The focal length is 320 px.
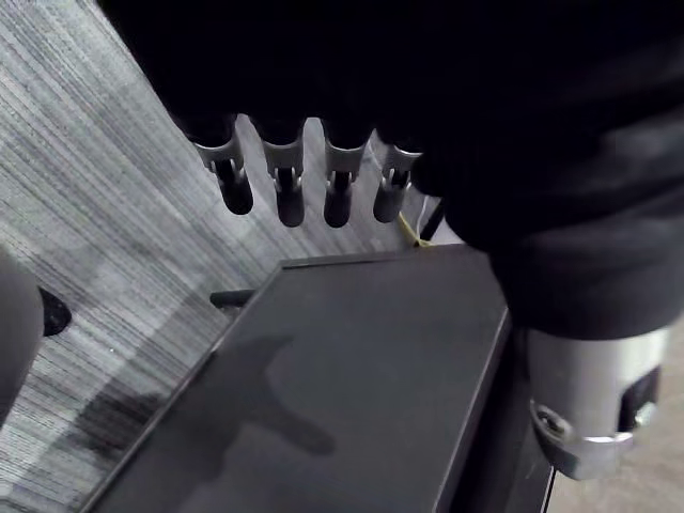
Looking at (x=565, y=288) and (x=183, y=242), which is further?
(x=183, y=242)

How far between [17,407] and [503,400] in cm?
65.1

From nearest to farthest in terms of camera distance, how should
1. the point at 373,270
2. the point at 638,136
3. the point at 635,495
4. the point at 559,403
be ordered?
the point at 638,136, the point at 559,403, the point at 635,495, the point at 373,270

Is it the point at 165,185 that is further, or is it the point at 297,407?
the point at 165,185

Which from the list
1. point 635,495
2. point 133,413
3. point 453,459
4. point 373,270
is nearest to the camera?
point 635,495

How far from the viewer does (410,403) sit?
204 mm

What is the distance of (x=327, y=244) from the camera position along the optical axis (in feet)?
2.773

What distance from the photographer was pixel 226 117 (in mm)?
100

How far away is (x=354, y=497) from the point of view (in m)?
0.183

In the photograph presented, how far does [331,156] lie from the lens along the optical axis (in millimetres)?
147

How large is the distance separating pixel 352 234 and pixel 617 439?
0.845 m

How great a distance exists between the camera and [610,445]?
68mm

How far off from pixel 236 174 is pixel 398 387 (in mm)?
165

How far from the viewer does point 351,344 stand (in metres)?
0.273

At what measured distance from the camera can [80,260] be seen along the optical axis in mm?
512

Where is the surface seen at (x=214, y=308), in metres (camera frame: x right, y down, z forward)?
(-0.276, 0.087, 0.652)

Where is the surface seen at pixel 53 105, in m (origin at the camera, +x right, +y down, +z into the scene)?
(-0.450, -0.243, 0.482)

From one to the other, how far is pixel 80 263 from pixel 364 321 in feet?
1.642

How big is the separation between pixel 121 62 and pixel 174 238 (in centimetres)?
30.3

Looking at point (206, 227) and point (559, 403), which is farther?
point (206, 227)

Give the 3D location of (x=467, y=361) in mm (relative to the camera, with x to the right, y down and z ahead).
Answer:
(73, 60, 201)

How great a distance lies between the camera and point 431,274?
27.6cm
